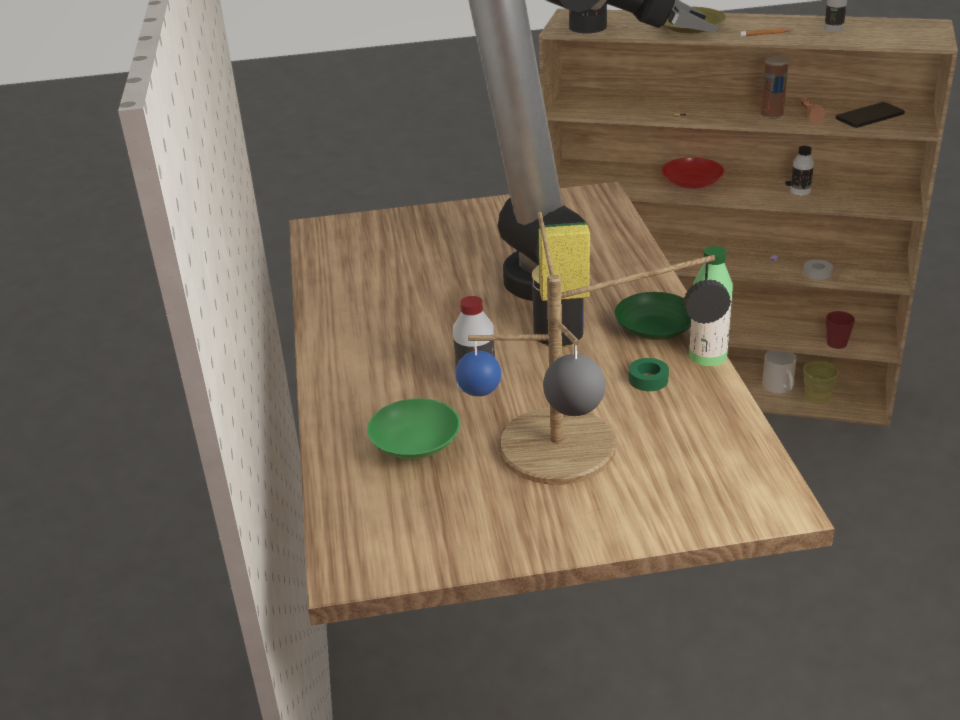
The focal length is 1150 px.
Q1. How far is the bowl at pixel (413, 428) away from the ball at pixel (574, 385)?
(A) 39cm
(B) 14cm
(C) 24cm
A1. (A)

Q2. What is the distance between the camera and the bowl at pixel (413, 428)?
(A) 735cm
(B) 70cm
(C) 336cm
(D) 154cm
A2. (D)

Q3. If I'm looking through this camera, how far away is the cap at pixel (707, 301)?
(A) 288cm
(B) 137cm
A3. (B)

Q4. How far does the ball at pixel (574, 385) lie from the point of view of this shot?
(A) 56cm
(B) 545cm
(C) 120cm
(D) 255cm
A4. (C)

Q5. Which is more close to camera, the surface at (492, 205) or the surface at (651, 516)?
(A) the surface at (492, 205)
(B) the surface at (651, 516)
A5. (B)

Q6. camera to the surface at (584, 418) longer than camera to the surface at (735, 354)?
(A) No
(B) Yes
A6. (A)

